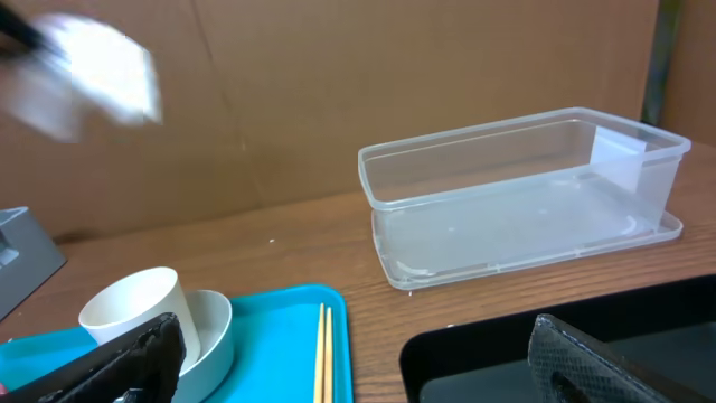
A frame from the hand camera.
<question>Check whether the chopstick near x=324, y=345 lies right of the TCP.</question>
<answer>No</answer>
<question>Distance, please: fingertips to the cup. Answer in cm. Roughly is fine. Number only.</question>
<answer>29</answer>
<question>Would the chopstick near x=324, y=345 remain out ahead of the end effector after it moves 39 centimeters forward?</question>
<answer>No</answer>
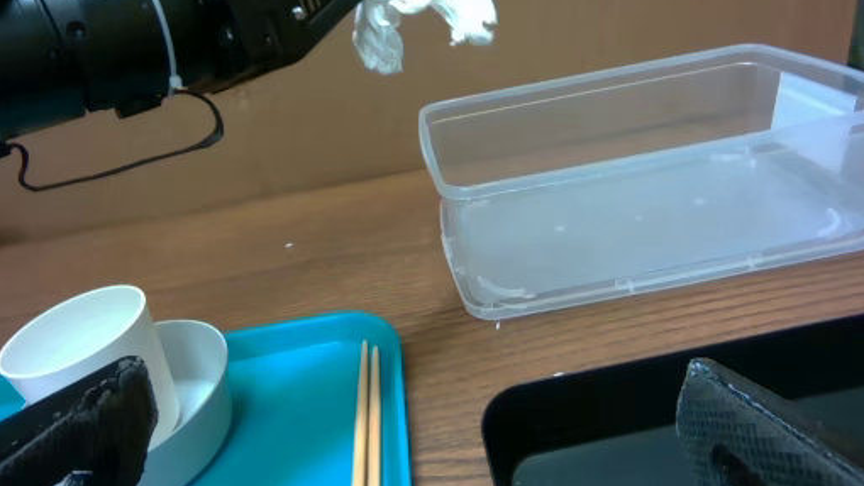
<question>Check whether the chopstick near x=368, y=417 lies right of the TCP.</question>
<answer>No</answer>
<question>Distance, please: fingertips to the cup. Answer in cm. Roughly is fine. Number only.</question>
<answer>29</answer>
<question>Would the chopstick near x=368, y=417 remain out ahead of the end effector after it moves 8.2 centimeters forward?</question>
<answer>Yes</answer>
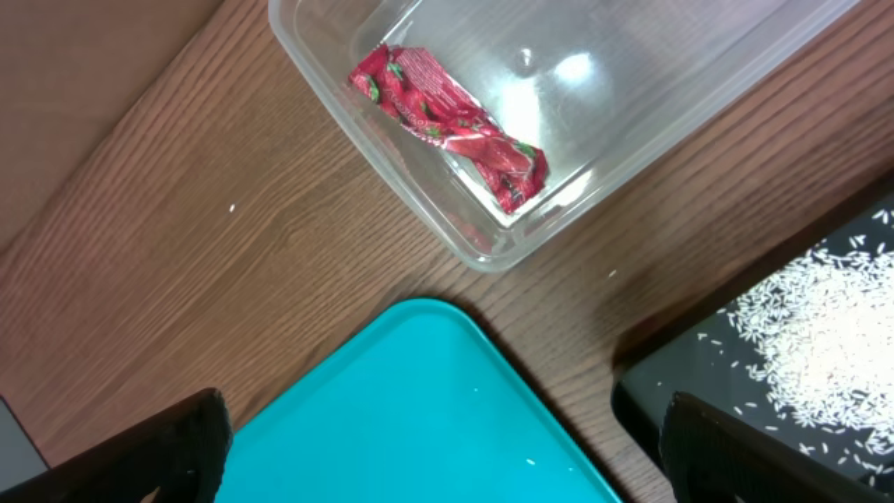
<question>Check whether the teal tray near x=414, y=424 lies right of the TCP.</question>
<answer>No</answer>
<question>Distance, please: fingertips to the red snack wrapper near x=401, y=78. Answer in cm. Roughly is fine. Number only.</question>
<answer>23</answer>
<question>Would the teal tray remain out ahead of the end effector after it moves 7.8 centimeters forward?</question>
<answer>Yes</answer>
